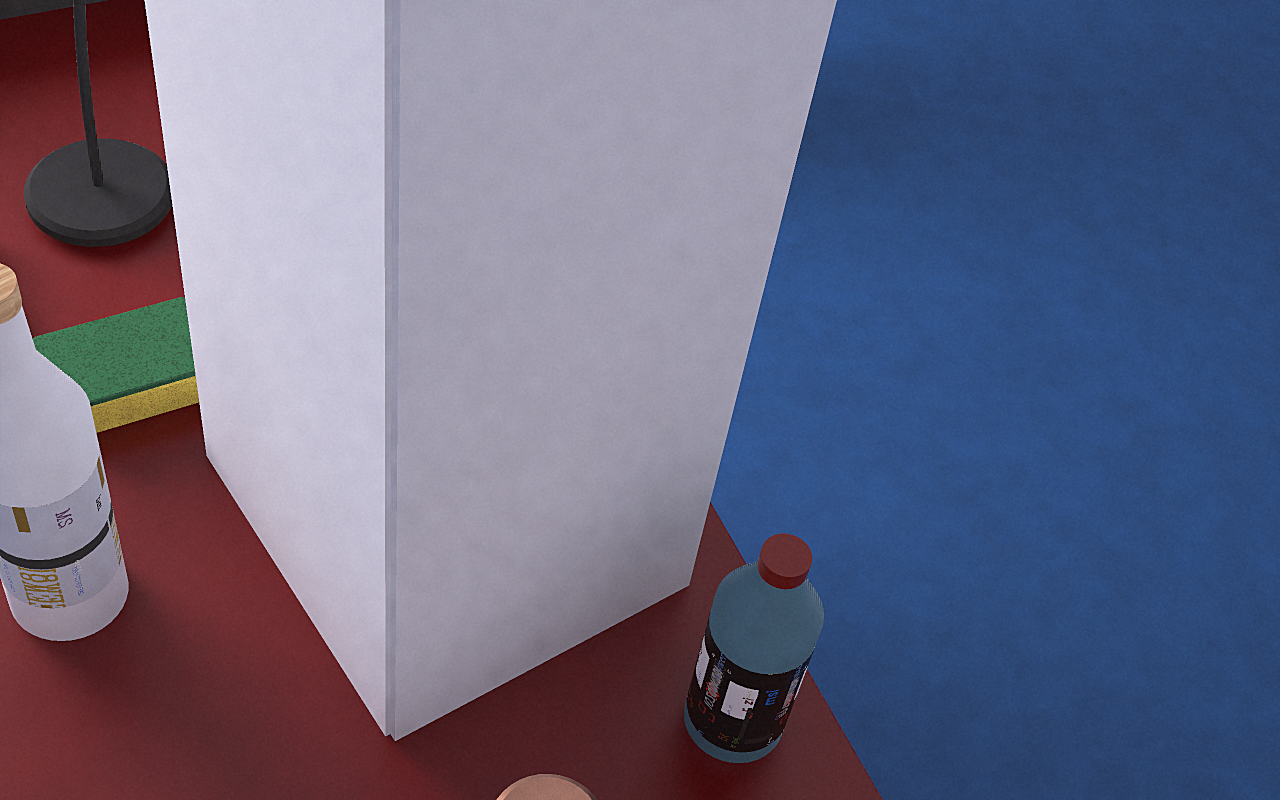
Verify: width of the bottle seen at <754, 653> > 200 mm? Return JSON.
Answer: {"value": false}
